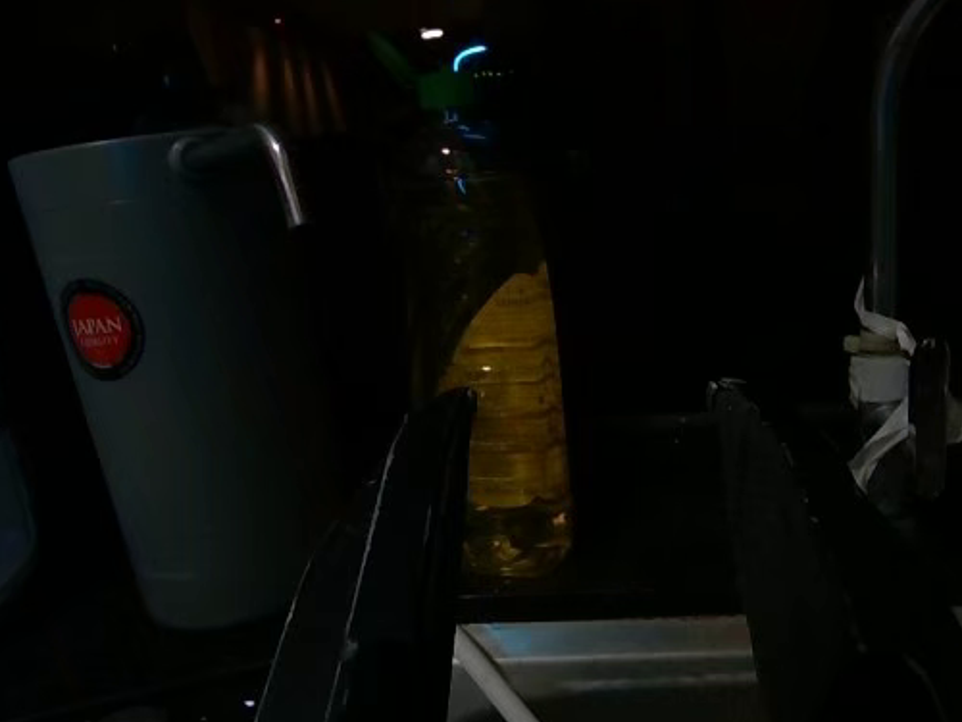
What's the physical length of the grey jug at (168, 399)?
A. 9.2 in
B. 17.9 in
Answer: A.
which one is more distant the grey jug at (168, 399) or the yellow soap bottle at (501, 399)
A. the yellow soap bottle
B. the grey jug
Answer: A.
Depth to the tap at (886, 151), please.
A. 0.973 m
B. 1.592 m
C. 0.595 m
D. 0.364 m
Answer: D.
